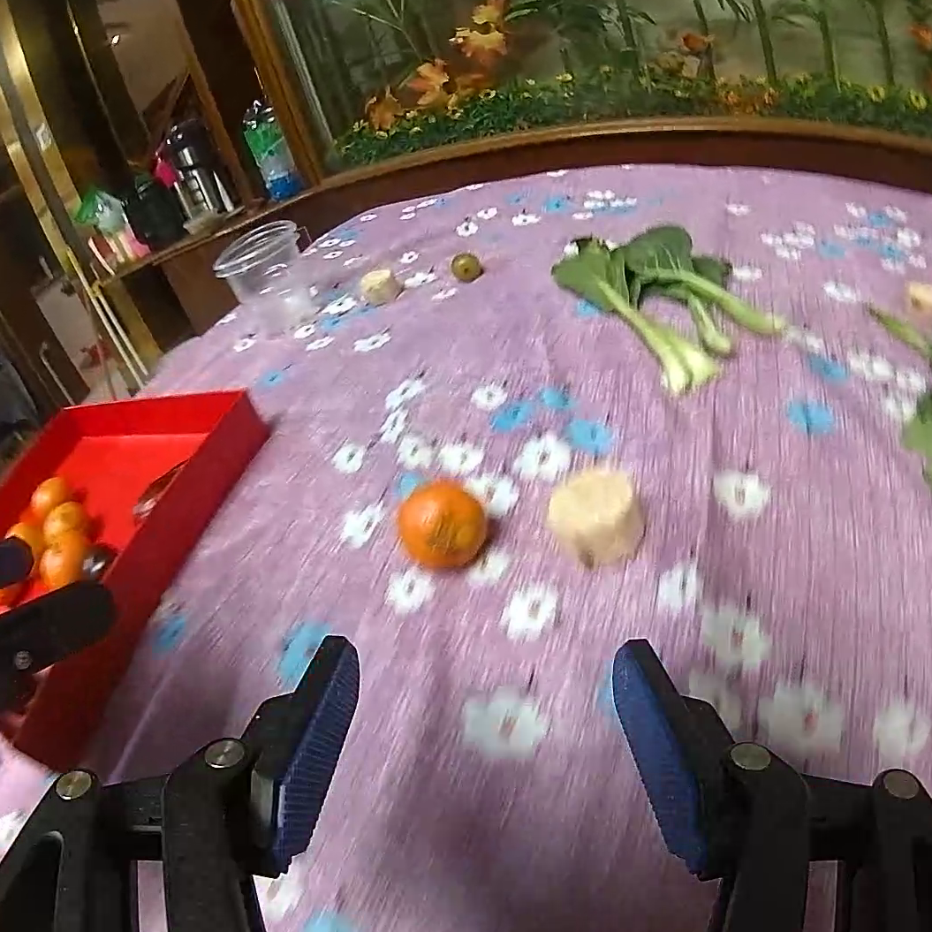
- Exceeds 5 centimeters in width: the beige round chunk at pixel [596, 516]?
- No
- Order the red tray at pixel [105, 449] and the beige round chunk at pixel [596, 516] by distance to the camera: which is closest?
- The beige round chunk
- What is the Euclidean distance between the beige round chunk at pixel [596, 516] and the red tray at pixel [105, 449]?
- 0.383 meters
